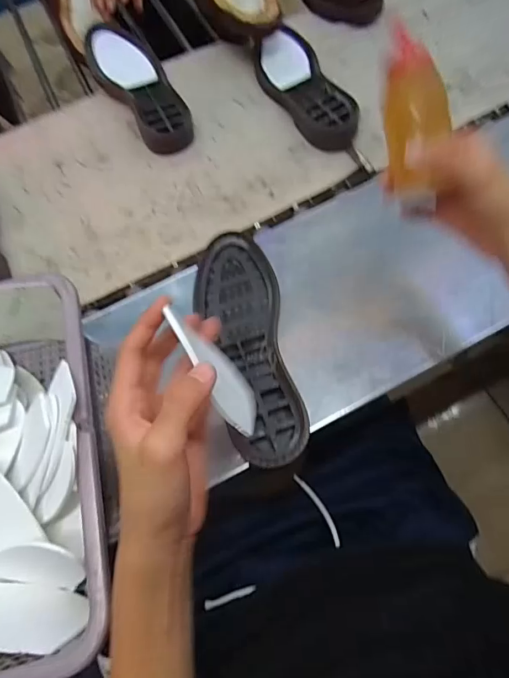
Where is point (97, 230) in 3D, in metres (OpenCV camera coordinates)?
(-0.204, -0.141, 0.559)

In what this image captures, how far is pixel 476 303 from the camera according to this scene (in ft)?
1.51

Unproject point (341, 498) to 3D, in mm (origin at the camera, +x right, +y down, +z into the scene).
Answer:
(94, 172, 466)

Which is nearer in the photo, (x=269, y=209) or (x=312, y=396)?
(x=312, y=396)

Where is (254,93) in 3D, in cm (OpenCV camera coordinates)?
(0.0, -35.7, 62.5)

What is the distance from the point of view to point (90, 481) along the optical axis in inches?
13.17

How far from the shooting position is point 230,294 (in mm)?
475

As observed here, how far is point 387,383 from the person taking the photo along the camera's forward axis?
431 mm

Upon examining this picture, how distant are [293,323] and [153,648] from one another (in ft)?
1.01

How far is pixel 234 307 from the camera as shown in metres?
0.47

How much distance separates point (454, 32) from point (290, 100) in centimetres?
28.9

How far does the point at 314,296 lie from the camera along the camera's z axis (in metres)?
0.47

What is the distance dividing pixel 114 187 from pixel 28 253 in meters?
0.14

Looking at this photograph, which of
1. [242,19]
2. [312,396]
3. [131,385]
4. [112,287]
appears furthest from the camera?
[242,19]

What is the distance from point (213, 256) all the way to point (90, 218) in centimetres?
20.1

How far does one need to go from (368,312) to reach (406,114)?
0.20 metres

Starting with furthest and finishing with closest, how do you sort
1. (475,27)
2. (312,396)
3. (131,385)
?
(475,27) > (312,396) > (131,385)

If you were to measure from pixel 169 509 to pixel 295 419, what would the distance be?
0.17 metres

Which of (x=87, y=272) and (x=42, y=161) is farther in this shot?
(x=42, y=161)

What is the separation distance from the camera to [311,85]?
24.22 inches

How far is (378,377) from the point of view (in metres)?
0.44

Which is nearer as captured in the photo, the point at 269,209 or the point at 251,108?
the point at 269,209

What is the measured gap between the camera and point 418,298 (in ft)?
1.56
